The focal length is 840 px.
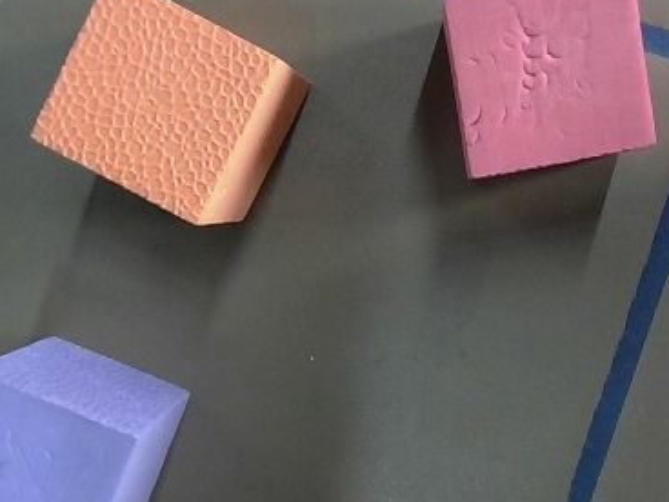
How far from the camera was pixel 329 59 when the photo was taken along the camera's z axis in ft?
1.08

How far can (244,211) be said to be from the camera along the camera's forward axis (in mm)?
327

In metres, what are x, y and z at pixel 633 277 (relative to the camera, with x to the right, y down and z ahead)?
(0.117, 0.010, 0.318)

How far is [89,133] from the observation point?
0.917 feet

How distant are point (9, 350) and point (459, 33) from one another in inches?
8.66

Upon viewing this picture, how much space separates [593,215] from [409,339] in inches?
3.43

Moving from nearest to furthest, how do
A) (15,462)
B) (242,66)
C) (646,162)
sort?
(242,66)
(15,462)
(646,162)

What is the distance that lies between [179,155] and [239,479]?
0.466 feet

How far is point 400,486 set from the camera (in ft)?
1.11

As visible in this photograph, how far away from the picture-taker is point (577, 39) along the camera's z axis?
0.26 m

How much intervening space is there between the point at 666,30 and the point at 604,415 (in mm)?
152

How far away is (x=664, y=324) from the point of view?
31.8 cm

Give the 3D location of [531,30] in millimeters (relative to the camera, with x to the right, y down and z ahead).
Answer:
(62, -70, 262)

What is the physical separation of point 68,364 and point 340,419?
4.13 inches

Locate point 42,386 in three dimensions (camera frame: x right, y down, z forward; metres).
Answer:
(-0.099, 0.046, 0.300)

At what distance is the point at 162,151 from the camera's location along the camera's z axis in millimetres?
277

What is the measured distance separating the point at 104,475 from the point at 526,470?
0.16 metres

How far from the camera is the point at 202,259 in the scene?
1.121ft

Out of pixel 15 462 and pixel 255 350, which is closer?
pixel 15 462

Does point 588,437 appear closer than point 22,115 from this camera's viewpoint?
Yes

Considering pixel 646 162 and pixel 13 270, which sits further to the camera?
pixel 13 270

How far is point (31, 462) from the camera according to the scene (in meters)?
0.29

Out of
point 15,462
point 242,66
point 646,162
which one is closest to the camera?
point 242,66
